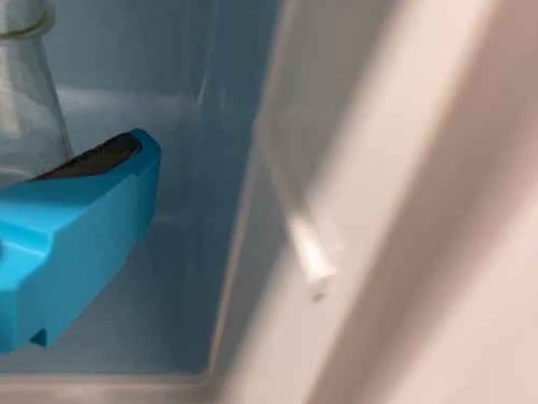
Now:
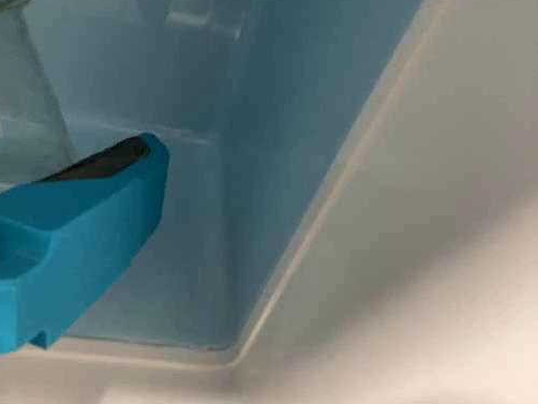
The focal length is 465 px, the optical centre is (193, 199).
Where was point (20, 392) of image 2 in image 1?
out of view
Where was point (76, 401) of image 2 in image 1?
out of view
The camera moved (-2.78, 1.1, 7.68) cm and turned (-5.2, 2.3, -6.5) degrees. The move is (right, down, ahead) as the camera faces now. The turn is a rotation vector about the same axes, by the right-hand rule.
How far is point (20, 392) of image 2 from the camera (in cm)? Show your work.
In image 1: out of view, so can't triangulate
Depth: about 16.1 cm
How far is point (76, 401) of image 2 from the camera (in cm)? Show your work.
In image 1: out of view, so can't triangulate
Depth: about 16.3 cm
